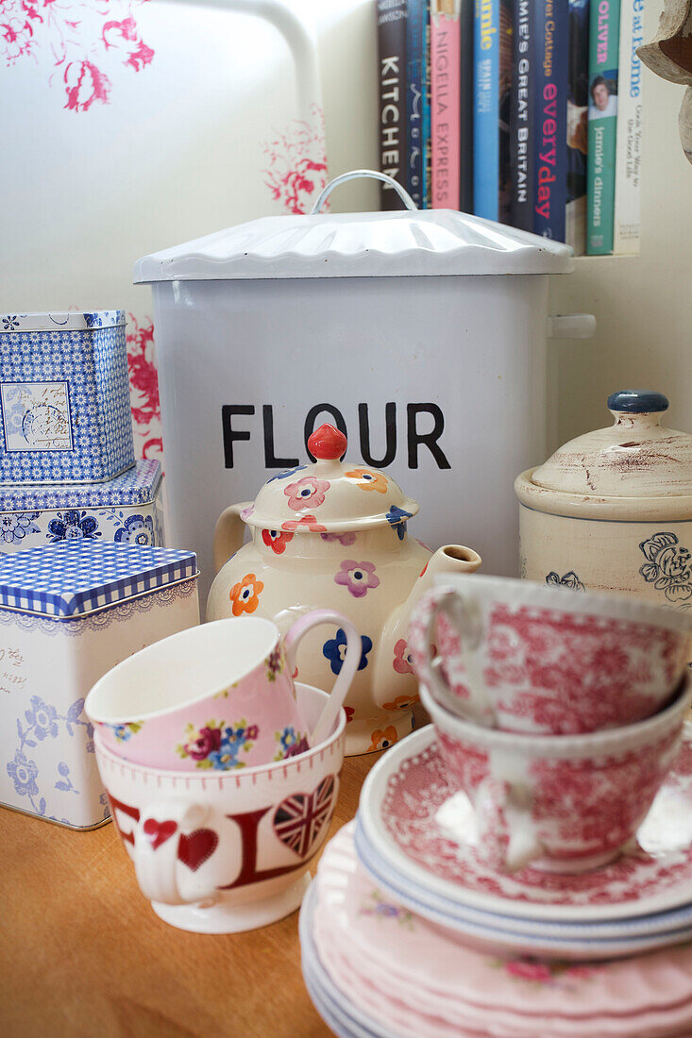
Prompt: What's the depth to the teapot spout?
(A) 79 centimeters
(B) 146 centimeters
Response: A

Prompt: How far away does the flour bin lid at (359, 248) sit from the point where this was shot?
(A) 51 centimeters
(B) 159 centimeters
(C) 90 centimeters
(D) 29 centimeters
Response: C

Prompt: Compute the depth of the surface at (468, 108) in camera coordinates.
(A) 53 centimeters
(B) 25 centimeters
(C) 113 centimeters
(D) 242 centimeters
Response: C

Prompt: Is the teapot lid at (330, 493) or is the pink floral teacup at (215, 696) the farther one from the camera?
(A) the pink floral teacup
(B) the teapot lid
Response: B

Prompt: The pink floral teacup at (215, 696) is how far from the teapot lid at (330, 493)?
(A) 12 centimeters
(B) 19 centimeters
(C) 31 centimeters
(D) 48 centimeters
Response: B

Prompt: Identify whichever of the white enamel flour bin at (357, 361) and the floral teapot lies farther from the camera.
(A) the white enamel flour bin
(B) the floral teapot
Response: A

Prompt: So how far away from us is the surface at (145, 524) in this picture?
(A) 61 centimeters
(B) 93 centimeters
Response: B

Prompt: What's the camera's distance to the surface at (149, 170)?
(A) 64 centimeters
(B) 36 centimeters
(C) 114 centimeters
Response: C

